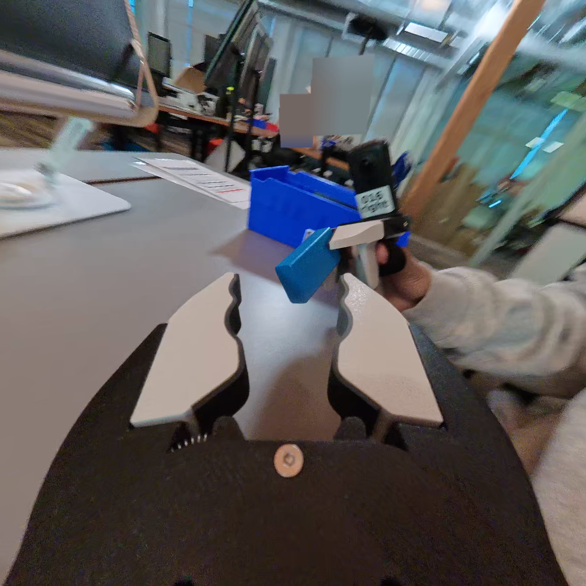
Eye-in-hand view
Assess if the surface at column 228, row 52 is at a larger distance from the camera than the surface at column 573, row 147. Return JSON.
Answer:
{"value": false}
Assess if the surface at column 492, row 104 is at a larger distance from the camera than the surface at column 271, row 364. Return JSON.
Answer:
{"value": true}
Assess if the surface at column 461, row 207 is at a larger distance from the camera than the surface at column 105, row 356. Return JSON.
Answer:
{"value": true}
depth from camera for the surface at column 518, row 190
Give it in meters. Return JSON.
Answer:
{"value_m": 4.06}
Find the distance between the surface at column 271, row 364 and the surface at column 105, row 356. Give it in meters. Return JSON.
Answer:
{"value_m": 0.13}
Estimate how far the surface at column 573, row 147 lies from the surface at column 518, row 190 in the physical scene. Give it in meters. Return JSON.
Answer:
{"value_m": 1.38}
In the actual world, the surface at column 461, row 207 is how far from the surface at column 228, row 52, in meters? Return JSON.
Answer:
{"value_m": 4.14}
